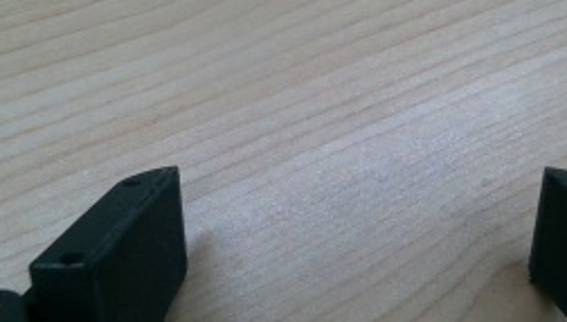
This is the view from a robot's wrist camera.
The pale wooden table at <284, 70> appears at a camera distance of 13.0 cm.
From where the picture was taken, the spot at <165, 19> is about 14.1 cm away.
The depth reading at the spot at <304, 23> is 13.8 cm.
